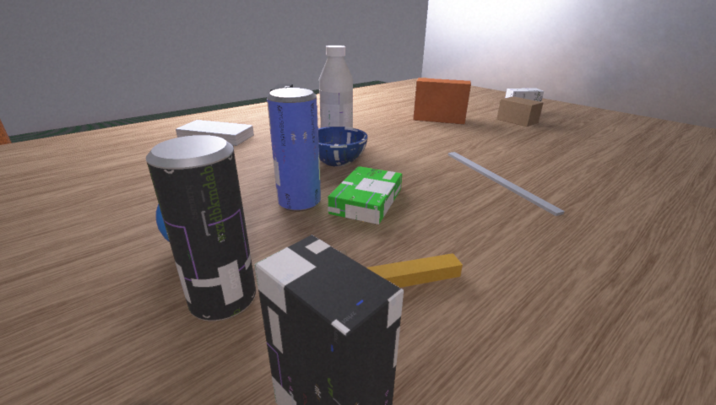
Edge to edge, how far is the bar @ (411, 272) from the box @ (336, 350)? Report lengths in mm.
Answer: 77 mm
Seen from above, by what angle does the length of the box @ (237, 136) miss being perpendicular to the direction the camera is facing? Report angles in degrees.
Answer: 14 degrees
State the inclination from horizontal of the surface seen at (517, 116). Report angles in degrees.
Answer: 90 degrees
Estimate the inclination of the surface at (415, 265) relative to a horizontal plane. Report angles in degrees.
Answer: 0 degrees
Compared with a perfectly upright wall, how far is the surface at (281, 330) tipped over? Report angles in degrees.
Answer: 0 degrees
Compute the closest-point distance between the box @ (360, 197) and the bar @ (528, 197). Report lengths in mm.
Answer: 136 mm
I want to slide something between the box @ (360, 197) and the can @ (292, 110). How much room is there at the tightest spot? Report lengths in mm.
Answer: 19 mm
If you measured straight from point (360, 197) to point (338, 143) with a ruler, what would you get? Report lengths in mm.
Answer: 206 mm
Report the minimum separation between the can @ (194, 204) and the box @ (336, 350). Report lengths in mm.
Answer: 78 mm
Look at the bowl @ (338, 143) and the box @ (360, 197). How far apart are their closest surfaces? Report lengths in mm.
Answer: 37 mm
